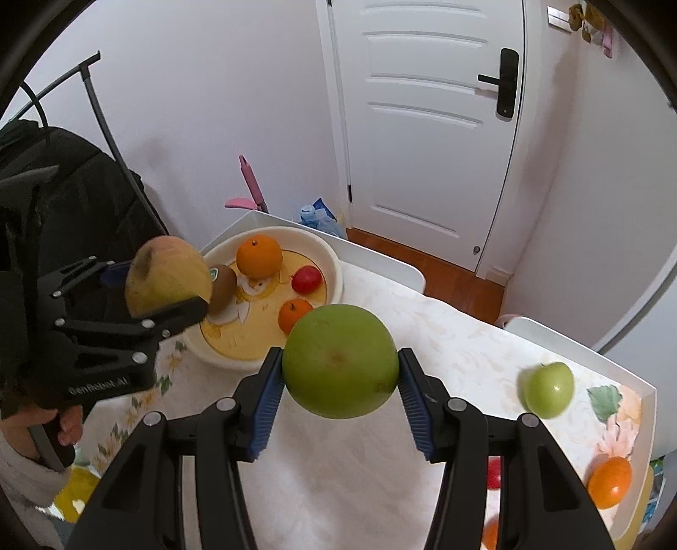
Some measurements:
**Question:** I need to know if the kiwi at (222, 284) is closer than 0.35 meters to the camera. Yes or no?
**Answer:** yes

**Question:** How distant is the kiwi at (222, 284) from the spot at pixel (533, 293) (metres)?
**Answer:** 0.852 meters

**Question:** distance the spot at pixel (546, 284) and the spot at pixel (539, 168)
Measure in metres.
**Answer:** 0.475 meters

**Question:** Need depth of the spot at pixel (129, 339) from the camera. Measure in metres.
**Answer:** 0.099 meters

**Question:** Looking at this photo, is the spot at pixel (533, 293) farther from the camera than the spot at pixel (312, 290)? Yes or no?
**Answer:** yes

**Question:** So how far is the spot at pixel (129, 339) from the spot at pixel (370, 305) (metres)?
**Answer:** 0.230 meters

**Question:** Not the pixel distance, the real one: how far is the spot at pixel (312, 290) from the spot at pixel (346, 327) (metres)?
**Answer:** 0.184 meters

